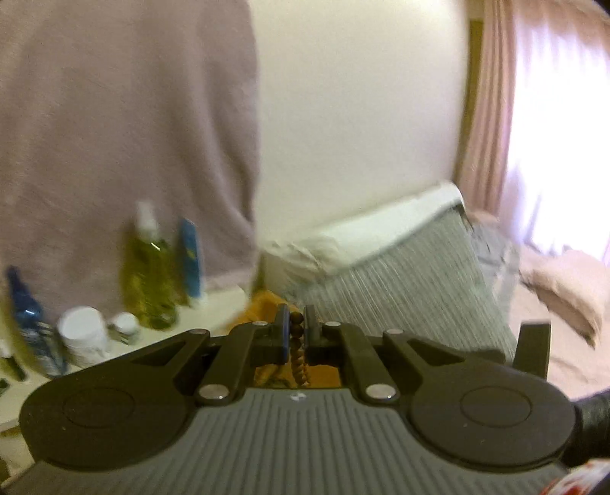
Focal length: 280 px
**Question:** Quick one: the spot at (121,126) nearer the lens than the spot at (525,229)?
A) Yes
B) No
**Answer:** A)

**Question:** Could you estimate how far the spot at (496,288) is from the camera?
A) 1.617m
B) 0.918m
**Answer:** B)

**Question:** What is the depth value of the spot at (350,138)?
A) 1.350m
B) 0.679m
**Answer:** B)

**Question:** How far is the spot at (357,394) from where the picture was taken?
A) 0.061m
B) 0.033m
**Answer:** A)

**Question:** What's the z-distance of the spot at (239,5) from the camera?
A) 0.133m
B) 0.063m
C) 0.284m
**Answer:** C)

